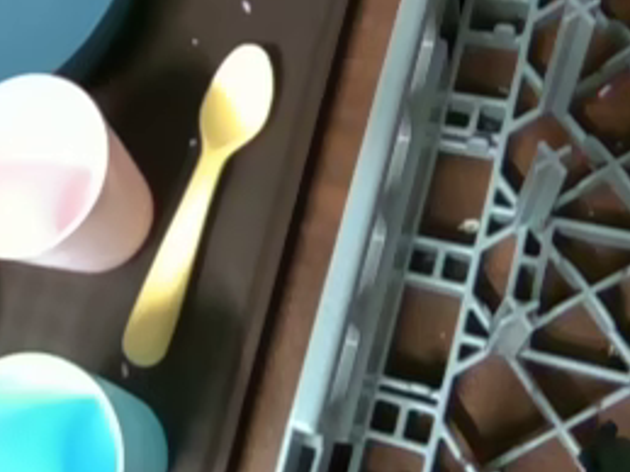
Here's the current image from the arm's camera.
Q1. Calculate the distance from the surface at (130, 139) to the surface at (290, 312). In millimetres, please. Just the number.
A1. 121

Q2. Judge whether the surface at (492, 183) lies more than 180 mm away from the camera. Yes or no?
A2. Yes

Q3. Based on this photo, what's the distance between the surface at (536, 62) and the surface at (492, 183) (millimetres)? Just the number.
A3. 61

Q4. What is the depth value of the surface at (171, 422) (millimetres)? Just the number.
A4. 352

